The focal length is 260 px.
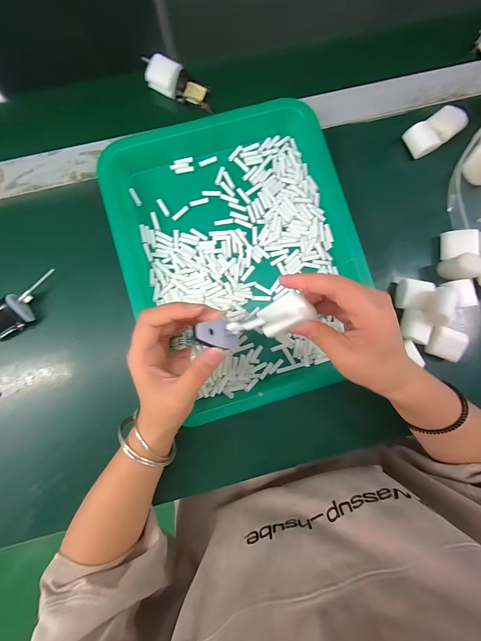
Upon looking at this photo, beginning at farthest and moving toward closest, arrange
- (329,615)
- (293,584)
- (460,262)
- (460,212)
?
(460,212) → (460,262) → (293,584) → (329,615)

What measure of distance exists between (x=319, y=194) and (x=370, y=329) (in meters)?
0.20

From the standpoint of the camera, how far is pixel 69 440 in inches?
11.65

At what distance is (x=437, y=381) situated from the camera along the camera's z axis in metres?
0.24

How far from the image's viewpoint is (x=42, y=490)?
282mm

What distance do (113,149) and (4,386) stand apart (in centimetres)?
29.7

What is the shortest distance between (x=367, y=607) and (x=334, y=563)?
34 mm

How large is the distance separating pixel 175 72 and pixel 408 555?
545 millimetres

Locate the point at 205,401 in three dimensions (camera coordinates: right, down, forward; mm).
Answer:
(-39, 91, 286)

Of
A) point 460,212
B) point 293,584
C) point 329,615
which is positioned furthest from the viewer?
point 460,212

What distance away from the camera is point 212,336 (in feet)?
0.60

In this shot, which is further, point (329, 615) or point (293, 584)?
point (293, 584)

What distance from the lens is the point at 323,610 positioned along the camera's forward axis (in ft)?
0.55

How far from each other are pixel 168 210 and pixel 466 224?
379 mm

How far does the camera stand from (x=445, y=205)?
328mm

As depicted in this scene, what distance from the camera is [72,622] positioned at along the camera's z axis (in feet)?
0.65

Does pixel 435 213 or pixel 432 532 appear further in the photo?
pixel 435 213

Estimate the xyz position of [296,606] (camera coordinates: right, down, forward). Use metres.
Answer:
(0.038, 0.195, 0.174)

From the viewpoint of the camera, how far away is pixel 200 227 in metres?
0.31

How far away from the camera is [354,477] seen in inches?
10.27

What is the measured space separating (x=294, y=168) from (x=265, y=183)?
0.129 feet

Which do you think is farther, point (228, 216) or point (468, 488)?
point (228, 216)

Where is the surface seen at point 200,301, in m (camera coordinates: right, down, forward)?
(-0.047, -0.022, 0.297)
